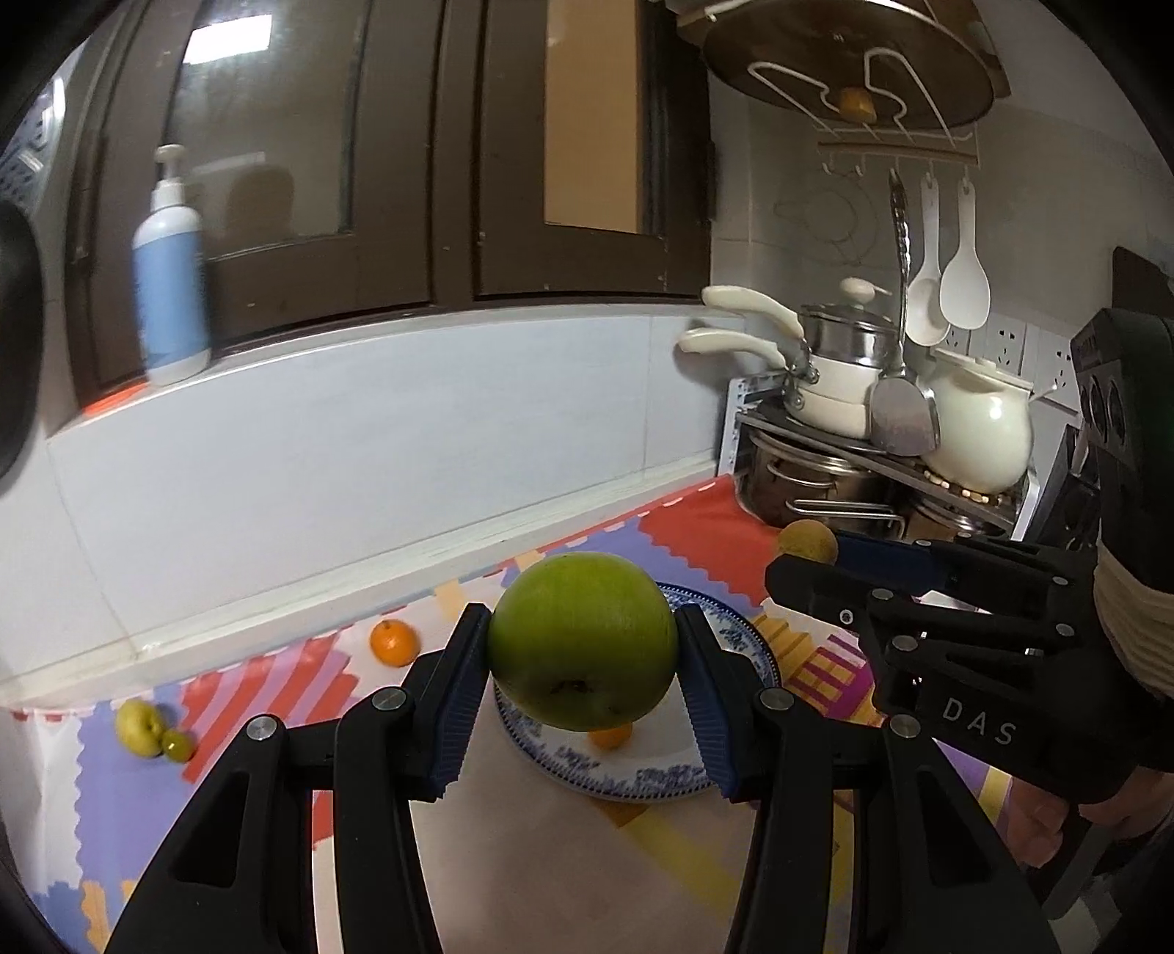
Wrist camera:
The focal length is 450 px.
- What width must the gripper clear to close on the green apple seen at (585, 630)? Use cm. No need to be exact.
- 4 cm.
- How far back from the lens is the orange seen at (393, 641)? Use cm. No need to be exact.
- 32 cm.
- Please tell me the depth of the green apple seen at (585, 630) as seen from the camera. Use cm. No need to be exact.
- 9 cm.
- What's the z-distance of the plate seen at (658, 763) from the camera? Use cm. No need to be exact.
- 25 cm.
